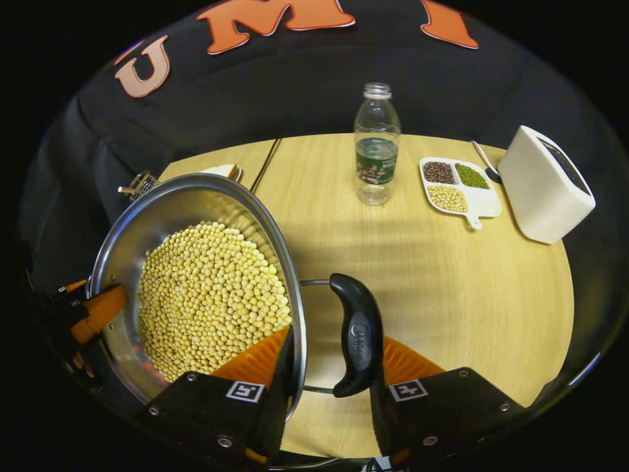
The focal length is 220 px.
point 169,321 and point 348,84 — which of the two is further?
point 348,84

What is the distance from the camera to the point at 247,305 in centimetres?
17.4

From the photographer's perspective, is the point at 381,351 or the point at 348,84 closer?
the point at 381,351

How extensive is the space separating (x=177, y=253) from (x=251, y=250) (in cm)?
10.3

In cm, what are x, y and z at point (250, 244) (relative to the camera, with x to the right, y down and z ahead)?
(-6.4, 0.9, 20.1)

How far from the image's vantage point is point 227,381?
6.6 cm

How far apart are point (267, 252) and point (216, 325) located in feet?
0.317

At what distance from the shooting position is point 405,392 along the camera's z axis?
2.22 inches

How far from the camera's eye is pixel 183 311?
7.15 inches

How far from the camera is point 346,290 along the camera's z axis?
4.65 inches

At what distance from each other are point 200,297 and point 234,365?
0.400 feet

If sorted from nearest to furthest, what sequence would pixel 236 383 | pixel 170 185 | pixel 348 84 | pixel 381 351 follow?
pixel 236 383, pixel 381 351, pixel 170 185, pixel 348 84

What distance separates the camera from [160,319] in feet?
0.589

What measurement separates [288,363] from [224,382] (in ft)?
0.138

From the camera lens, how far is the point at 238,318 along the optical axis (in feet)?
0.559

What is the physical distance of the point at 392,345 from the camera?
0.107 m

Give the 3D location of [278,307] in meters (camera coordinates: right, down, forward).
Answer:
(-0.031, 0.069, 0.169)
